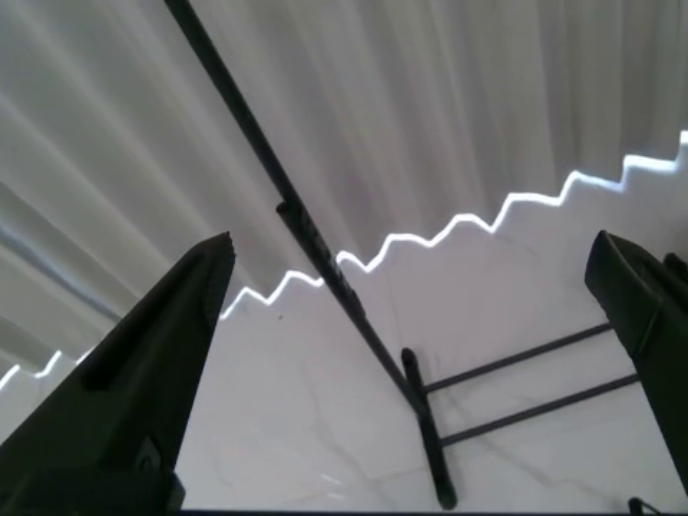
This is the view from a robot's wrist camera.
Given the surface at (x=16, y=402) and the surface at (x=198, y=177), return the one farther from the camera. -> the surface at (x=16, y=402)
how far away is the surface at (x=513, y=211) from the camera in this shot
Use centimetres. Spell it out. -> one hundred forty-four centimetres
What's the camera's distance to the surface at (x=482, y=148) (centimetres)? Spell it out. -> one hundred thirty-one centimetres
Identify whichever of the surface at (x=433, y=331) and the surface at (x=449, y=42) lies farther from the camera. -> the surface at (x=433, y=331)
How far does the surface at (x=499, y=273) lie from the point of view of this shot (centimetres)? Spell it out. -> one hundred thirty-two centimetres
